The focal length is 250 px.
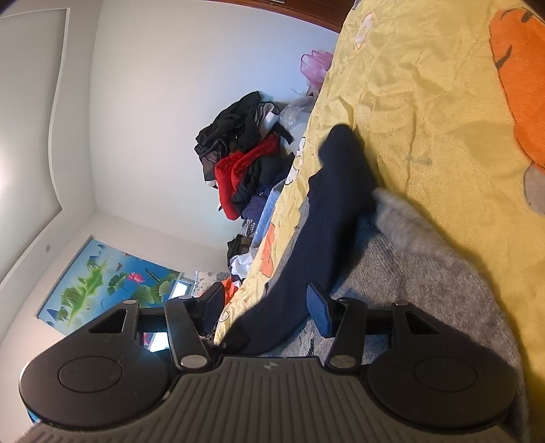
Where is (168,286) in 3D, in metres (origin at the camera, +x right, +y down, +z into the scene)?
(-1.071, 0.622, 2.511)

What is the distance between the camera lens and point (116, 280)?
2.32 metres

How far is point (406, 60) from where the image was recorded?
0.14 m

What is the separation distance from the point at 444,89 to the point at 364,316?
0.12 meters

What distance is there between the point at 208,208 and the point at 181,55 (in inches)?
64.30

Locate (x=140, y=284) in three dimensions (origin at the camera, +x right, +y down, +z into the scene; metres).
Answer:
(-1.365, 0.601, 2.402)

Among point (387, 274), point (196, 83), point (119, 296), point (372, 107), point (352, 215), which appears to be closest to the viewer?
point (387, 274)

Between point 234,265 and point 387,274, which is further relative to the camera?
point 234,265

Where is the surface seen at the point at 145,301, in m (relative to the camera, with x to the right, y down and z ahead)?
(-1.256, 0.741, 2.288)

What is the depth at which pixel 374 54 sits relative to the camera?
200 millimetres

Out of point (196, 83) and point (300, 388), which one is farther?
point (196, 83)

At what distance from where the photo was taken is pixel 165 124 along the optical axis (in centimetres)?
215.4

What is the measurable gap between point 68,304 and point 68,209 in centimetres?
111.5

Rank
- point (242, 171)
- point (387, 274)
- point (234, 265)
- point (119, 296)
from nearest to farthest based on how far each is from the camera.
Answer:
point (387, 274), point (234, 265), point (242, 171), point (119, 296)

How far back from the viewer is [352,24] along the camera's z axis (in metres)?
0.31

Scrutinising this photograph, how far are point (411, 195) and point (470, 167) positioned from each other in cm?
4.1

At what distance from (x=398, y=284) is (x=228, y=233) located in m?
2.87

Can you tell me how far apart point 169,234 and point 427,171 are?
3216 mm

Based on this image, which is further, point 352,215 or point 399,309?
point 352,215

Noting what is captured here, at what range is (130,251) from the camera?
2.65 metres

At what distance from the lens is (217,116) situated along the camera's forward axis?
6.527ft

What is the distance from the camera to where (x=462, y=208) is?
7.7cm

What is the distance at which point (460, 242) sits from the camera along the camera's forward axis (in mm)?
75
